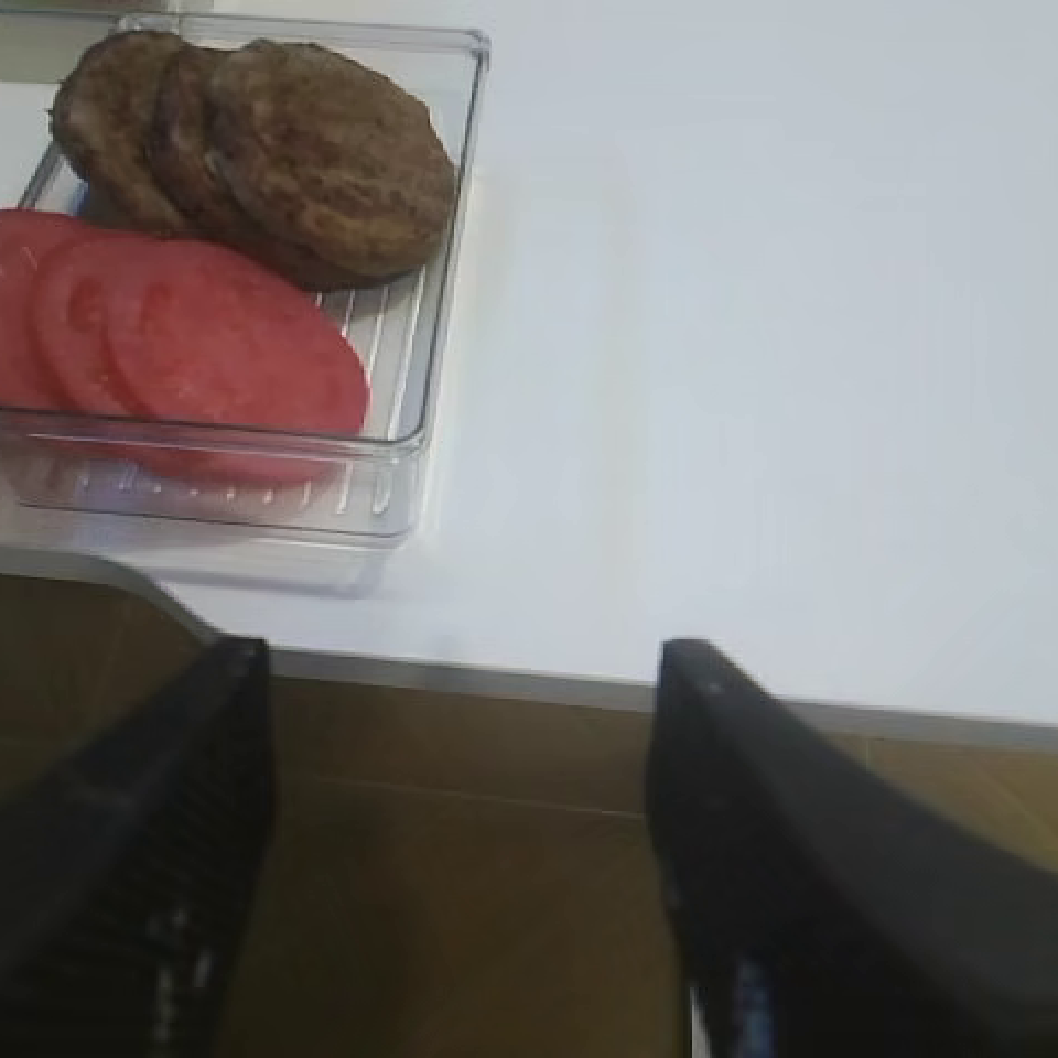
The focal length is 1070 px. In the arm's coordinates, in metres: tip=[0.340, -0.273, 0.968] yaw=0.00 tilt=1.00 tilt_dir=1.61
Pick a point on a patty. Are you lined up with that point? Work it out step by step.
Patty: at (331, 155)
Spot straight below the gripper: (493, 993)
Offset right in the picture: about -0.050 m
Offset up in the picture: about 0.249 m
Picture right, in the arm's axes = (cos(yaw), sin(yaw)) = (cos(0.00), sin(0.00)) = (1.000, 0.000)
Picture up, in the arm's axes = (-sin(yaw), cos(yaw)) = (0.000, 1.000)
Move = offset right * picture right + offset up * picture up = -0.050 * (1.000, 0.000) + 0.249 * (0.000, 1.000) = (-0.050, 0.249) m
Goal = tip + move = (0.340, -0.273) + (-0.050, 0.249) = (0.290, -0.024) m
Length of the move = sqrt((-0.050)^2 + 0.249^2) = 0.254 m
Lined up (within 0.02 m)? 0.254 >= 0.02, so no
